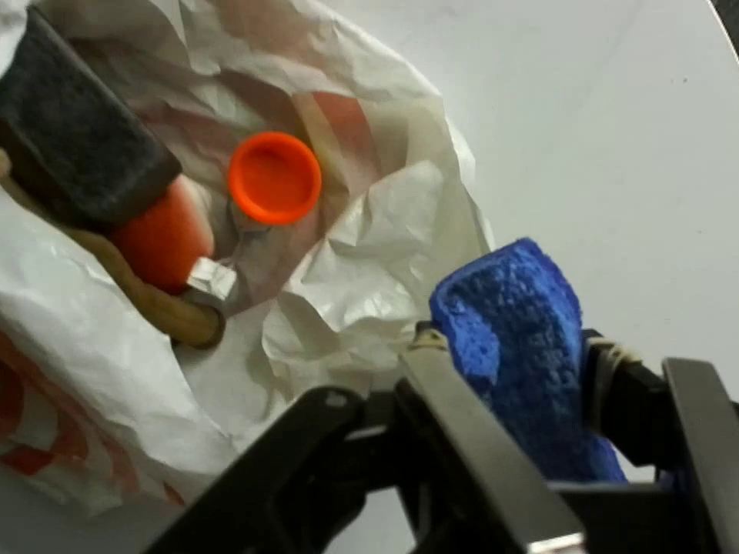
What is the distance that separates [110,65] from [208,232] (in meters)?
0.120

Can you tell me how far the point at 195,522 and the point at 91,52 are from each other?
35.3 cm

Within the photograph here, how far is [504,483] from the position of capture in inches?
3.21

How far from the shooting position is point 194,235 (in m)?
0.339

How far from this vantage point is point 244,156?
1.029 ft

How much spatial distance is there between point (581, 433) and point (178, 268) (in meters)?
0.258

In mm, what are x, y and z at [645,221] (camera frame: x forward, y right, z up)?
(378, 191, 39)

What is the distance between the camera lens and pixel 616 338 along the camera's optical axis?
1.348 ft

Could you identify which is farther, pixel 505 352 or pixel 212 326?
pixel 212 326

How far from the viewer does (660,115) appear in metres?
0.353

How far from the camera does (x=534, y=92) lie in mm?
352

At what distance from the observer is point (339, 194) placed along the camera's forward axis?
37.2 centimetres

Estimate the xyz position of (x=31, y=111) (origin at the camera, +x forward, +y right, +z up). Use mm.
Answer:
(294, -167, 82)

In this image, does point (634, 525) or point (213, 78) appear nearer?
point (634, 525)

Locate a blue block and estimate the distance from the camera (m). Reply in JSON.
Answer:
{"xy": [524, 331], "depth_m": 0.149}

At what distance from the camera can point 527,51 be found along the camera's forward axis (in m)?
0.344

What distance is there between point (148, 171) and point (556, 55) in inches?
9.78

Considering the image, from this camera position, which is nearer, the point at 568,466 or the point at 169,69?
the point at 568,466
